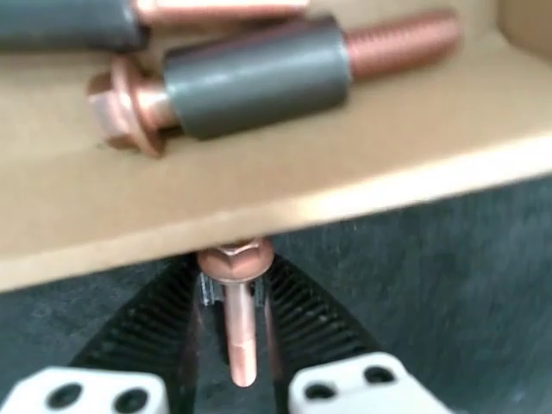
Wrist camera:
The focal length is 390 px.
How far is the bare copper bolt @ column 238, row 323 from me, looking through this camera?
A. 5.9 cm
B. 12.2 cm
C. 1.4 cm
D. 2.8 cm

B. 12.2 cm

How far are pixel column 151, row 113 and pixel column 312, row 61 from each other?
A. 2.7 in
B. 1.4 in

B. 1.4 in

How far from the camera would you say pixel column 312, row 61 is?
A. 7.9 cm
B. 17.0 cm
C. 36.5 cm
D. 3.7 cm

A. 7.9 cm

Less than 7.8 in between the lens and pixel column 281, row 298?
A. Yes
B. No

A. Yes

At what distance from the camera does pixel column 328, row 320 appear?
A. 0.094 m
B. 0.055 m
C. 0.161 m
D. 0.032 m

A. 0.094 m

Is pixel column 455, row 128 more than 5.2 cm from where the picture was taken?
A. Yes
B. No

A. Yes

